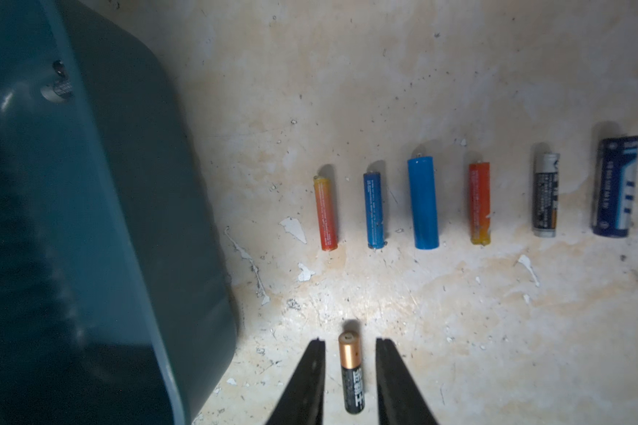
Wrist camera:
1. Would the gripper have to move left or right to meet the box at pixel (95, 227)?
Left.
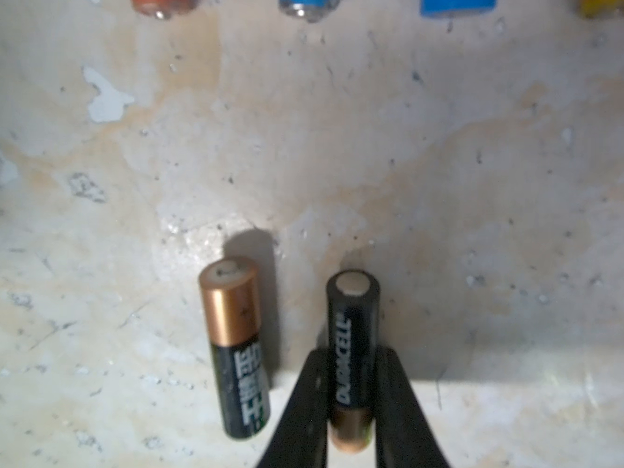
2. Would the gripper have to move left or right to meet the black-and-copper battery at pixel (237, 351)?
Left.
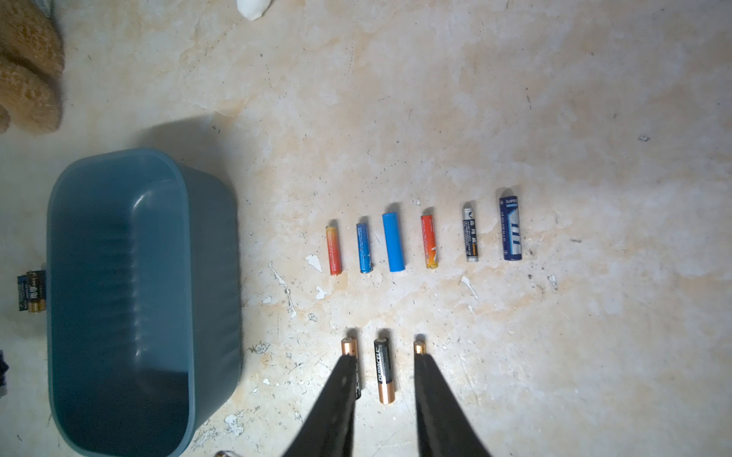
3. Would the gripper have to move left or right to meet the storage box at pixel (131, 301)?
Left.
